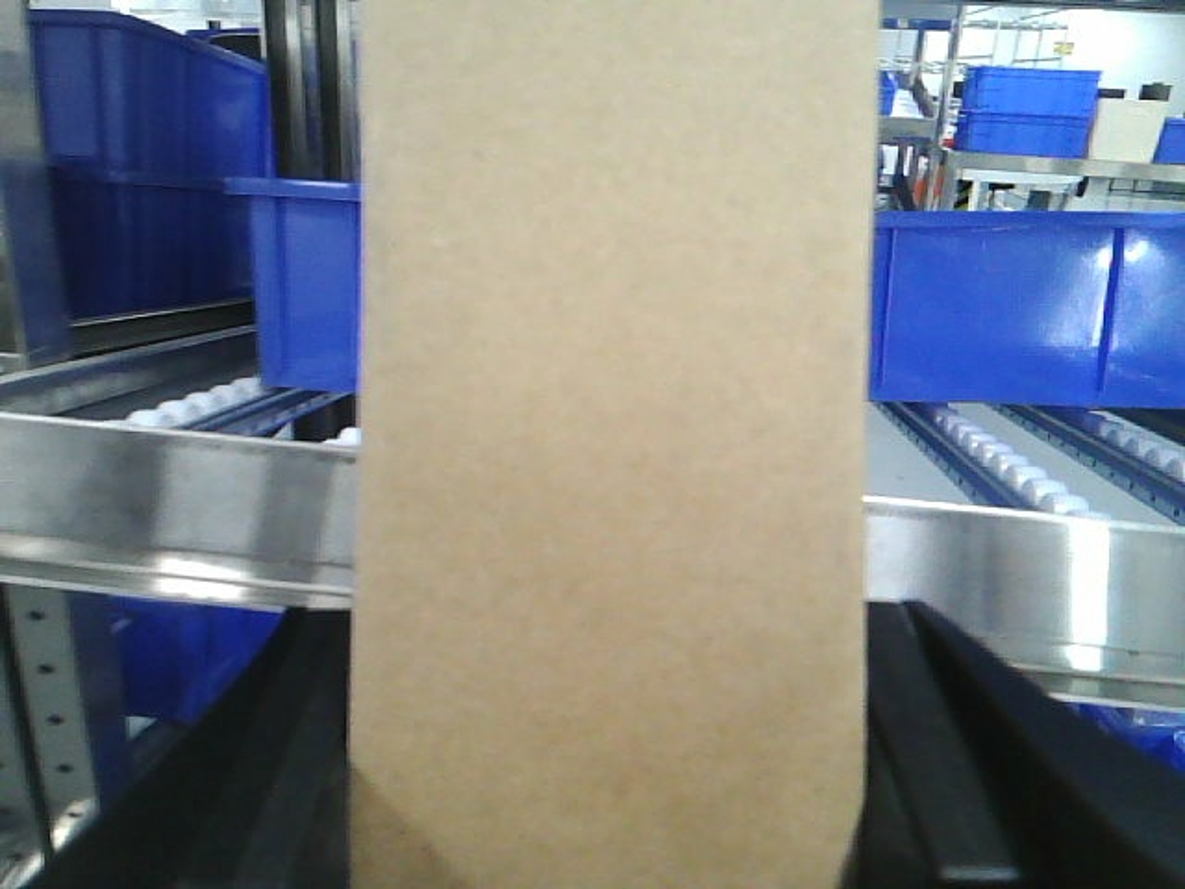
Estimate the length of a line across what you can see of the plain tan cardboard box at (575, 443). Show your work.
True span ≈ 4.4 cm
Edges: (364, 440), (863, 448)
Apparent span = √((863 - 364)² + (448 - 440)²) = 499 px
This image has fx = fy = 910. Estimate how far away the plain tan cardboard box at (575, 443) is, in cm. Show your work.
Depth = focal length · true span / apparent span = 910 · 4.4 / 499 = 8.0 cm
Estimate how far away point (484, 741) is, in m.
0.08
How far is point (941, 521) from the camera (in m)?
0.47
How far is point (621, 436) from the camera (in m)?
0.08
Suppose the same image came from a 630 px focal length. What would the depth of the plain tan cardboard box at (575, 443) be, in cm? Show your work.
Depth = focal length · true span / apparent span = 630 · 4.4 / 499 = 5.6 cm
